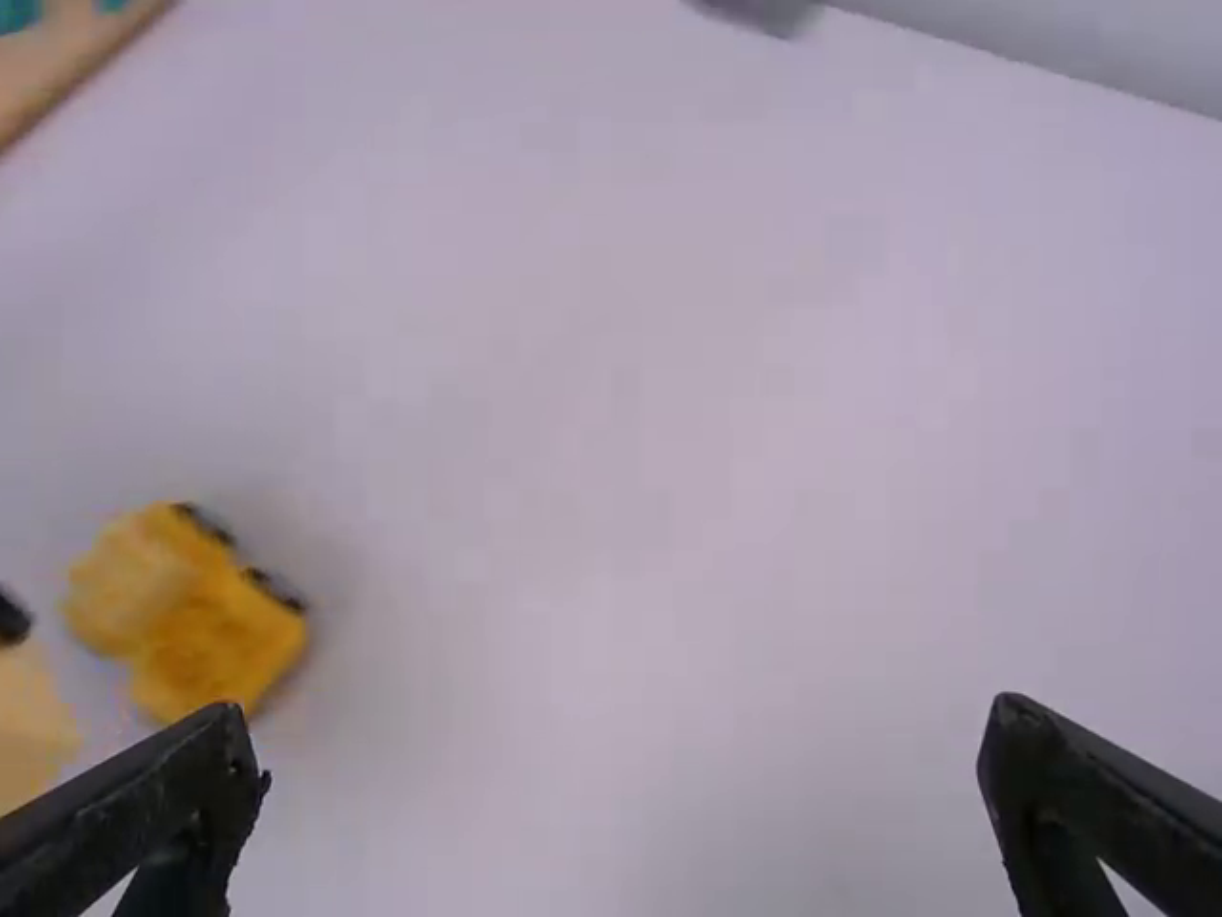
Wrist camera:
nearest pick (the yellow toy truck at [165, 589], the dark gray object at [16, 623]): the dark gray object
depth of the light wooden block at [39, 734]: 14.5 centimeters
